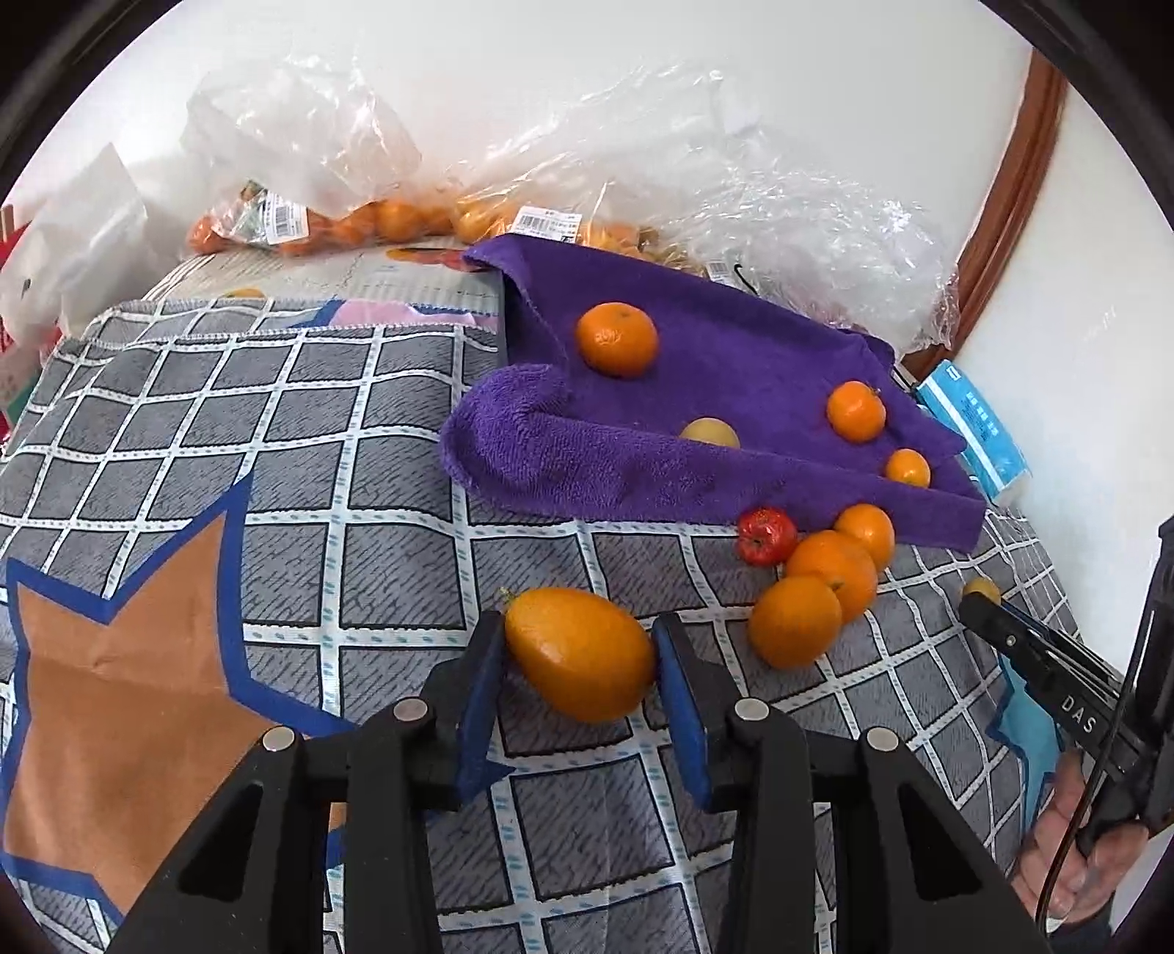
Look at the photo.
- Give your best guess for how wide the oval orange fruit at (579, 652) is. A rough figure will do.
- 1 in
- How far is the small red fruit at (767, 535) from where the picture was taken? A rough figure will do.
- 6 in
- I'd like the distance from the camera to the oval orange fruit at (579, 652). A rough figure will do.
- 4 in
